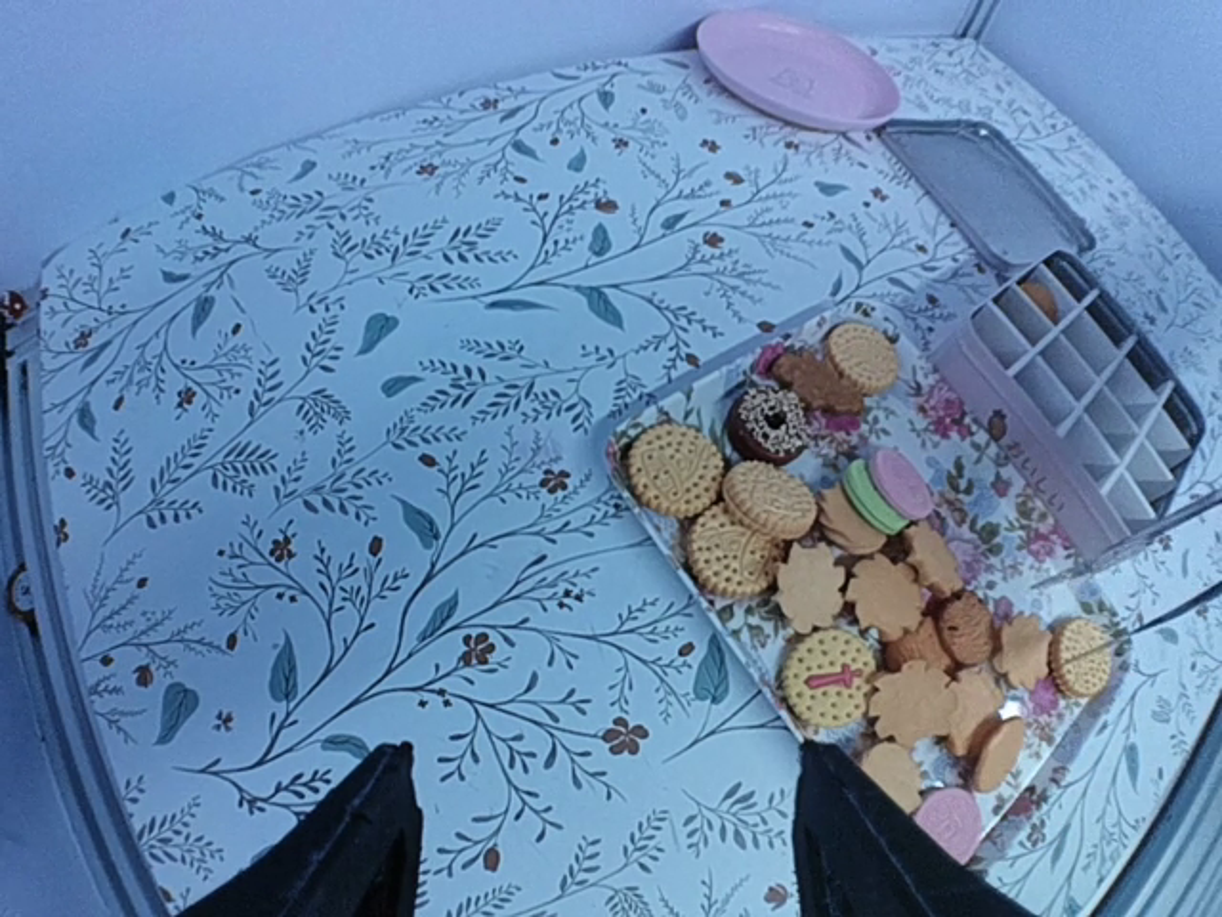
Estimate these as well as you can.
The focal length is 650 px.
**Question:** is the golden cookie seen at (732, 558) over 3 cm wide
(yes/no)
**Answer:** yes

**Question:** Give me the depth of the flower-patterned rectangular tray.
**Answer:** approximately 33.0 cm

